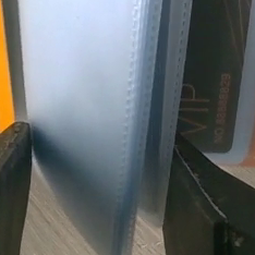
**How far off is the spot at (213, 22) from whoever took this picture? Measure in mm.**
121 millimeters

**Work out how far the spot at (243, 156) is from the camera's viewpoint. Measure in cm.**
14.2 centimeters

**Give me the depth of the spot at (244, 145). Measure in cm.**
14.0 centimeters

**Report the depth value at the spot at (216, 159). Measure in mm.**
143 millimeters

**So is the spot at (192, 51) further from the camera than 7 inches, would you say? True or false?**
false

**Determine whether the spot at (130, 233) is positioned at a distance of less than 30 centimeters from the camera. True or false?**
true

